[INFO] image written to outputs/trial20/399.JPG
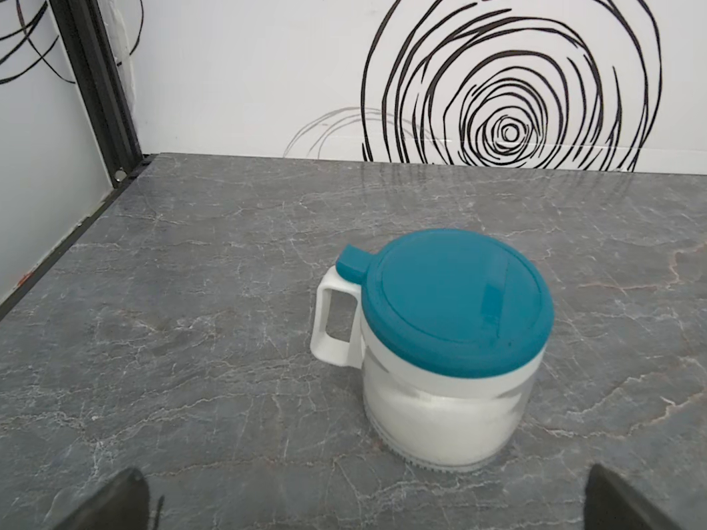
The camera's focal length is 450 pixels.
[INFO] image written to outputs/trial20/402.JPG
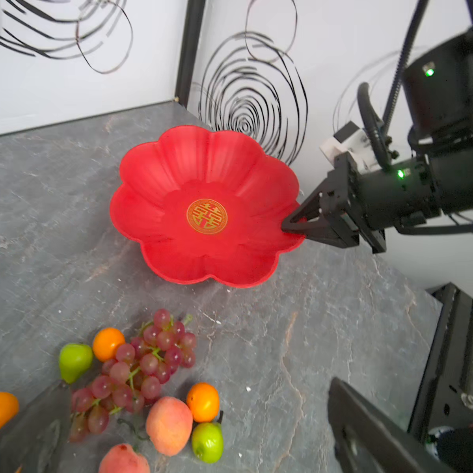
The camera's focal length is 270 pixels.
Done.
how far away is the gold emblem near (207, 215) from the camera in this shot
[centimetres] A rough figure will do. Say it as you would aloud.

thirty-nine centimetres

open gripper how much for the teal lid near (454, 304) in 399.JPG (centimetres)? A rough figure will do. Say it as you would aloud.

eight centimetres

